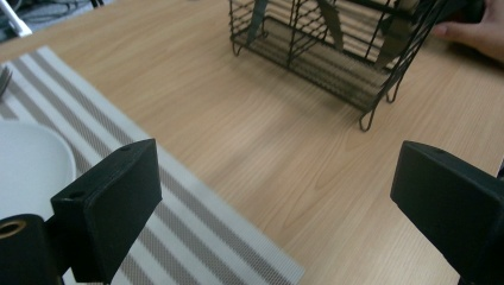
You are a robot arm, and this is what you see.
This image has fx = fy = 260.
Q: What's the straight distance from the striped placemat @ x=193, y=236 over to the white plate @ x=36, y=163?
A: 174 mm.
